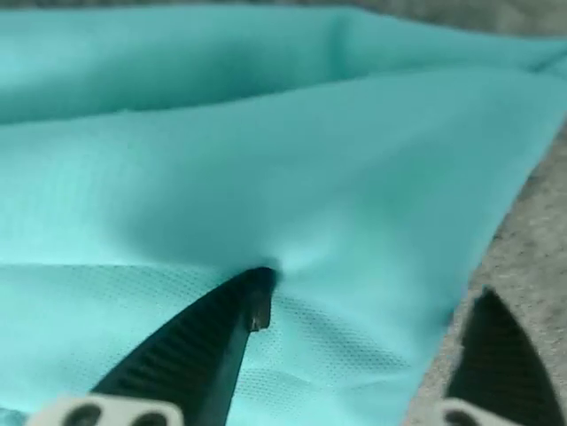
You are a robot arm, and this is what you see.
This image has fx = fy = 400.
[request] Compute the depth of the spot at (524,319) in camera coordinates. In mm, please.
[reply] 141 mm.
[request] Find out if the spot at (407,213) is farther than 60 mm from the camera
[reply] Yes.
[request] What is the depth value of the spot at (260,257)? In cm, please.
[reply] 11.9 cm.
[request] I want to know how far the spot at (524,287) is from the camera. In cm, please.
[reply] 12.9 cm.
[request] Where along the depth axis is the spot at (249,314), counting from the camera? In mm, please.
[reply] 116 mm.
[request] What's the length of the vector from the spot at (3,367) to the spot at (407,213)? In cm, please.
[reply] 14.2 cm.
